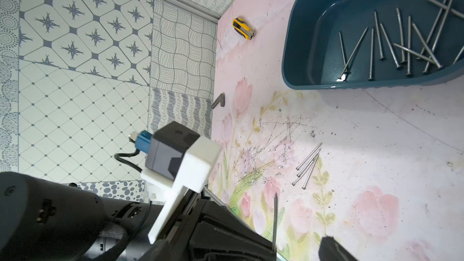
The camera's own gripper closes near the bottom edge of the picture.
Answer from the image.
From the wrist cam's point of view, where is the nail at pixel (382, 27) relative to the gripper's aim, horizontally and vertically?
19.5 centimetres right / 12.4 centimetres up
Advance the TCP 30 centimetres along its approach direction: would it remain short of the nail at pixel (382, 27)? True or false?
False
